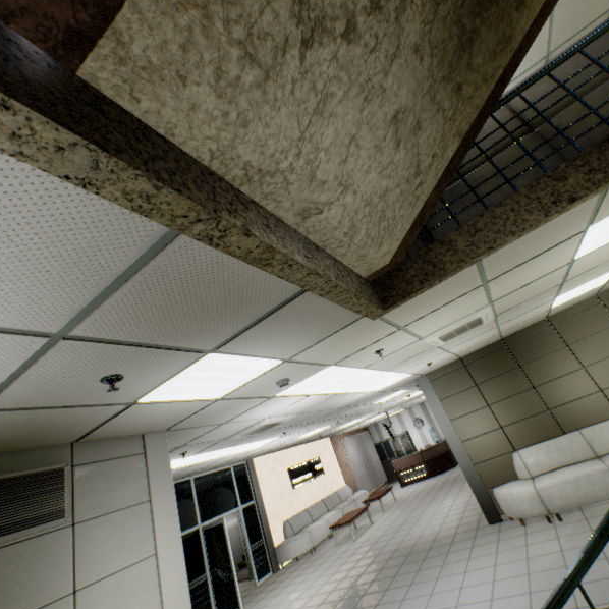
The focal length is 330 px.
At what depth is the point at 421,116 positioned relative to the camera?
2051 millimetres

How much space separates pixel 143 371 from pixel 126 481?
74.5 inches

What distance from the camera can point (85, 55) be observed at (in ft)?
3.08

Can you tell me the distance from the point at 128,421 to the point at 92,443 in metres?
0.54

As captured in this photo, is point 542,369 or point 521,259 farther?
point 542,369

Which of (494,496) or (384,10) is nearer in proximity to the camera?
(384,10)

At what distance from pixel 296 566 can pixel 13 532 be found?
962 centimetres

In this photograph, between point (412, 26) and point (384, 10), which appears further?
point (412, 26)

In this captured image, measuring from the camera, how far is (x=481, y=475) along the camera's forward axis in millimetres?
7205

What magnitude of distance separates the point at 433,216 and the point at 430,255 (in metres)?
0.63

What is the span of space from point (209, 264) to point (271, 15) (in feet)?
3.33

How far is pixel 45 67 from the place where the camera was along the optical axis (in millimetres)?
876

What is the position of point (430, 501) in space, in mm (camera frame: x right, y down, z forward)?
(4235, 6591, 11001)

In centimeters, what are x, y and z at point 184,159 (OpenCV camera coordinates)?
(-46, -56, 125)

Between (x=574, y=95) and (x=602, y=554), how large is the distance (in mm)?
5649

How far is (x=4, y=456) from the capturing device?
2867 mm

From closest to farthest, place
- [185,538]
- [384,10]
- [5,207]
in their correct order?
[5,207] → [384,10] → [185,538]

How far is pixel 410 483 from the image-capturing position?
15728mm

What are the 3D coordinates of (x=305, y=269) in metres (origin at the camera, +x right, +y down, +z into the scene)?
(0.01, -0.19, 1.77)

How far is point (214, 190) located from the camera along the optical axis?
1.32 metres

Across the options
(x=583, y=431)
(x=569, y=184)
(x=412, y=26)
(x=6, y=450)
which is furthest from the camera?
(x=583, y=431)

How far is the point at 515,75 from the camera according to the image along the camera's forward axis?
18.1ft

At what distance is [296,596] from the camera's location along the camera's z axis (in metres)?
7.53
